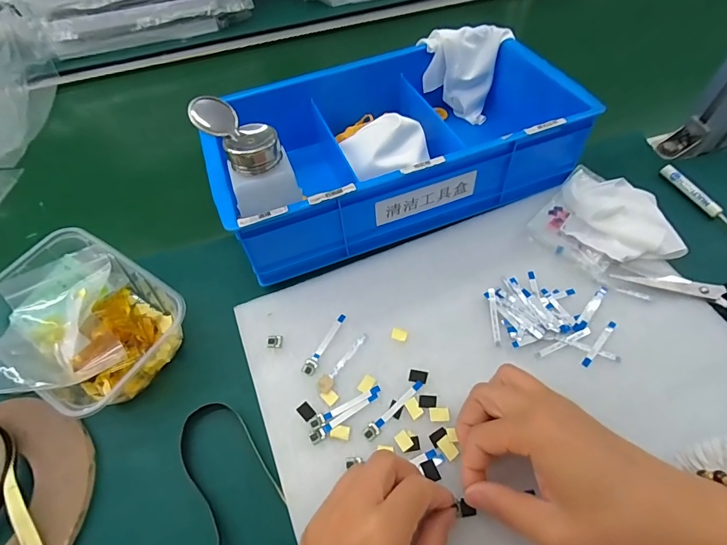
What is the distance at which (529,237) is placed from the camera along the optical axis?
15.16 inches

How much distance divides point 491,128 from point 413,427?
0.361 m

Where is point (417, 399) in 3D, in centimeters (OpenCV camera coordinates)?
(4.2, 10.0, 31.8)

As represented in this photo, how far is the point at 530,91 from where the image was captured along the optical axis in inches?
17.20

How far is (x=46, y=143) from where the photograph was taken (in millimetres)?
671

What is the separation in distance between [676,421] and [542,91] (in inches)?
12.85

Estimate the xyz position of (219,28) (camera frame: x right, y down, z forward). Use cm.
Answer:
(-23.6, -40.2, 66.7)

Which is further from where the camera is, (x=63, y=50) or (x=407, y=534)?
(x=63, y=50)

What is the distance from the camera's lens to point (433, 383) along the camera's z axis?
32.5 cm

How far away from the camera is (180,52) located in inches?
26.01

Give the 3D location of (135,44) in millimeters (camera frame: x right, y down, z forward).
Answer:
(-350, -350, 622)

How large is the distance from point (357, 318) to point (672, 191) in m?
0.357

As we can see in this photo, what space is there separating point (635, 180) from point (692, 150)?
7.3 cm

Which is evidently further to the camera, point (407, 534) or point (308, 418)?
point (308, 418)

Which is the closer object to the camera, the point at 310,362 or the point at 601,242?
the point at 310,362

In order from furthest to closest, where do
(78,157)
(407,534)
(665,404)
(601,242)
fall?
(78,157), (601,242), (665,404), (407,534)

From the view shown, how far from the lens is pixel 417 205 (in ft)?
1.240

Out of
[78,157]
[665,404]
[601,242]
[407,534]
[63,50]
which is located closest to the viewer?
[407,534]

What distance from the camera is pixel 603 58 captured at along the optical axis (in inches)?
24.67

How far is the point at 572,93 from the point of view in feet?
1.271

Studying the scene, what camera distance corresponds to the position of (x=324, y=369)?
334 mm

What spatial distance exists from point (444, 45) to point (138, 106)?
52.6cm

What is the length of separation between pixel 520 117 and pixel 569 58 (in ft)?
1.163
